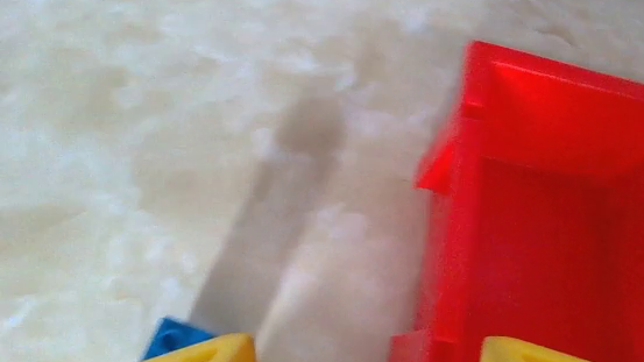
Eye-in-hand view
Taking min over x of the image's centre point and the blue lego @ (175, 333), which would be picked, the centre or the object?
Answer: the object
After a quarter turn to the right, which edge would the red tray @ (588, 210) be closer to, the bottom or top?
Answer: bottom
